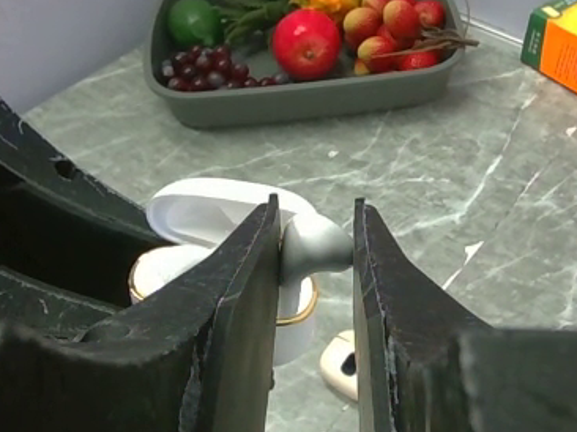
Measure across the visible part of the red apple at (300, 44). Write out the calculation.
Actual span ≈ 7.6 cm
Edges: (271, 44), (339, 44)
Span in pixels = 339 − 271 = 68 px
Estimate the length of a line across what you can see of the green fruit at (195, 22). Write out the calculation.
Actual span ≈ 6.3 cm
Edges: (167, 22), (219, 22)
Span in pixels = 219 − 167 = 52 px
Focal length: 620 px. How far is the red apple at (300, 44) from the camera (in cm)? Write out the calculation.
Distance = focal length × actual span / span in pixels = 620 × 7.6 / 68 = 69.3 cm
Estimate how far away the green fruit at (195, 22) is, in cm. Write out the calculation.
Distance = focal length × actual span / span in pixels = 620 × 6.3 / 52 = 75.1 cm
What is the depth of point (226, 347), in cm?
8.6
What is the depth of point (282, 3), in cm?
74.1
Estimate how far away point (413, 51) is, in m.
0.668
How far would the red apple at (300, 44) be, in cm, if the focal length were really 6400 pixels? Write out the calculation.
Distance = focal length × actual span / span in pixels = 6400 × 7.6 / 68 = 715.3 cm
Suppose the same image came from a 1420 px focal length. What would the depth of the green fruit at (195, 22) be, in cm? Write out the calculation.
Distance = focal length × actual span / span in pixels = 1420 × 6.3 / 52 = 172.0 cm
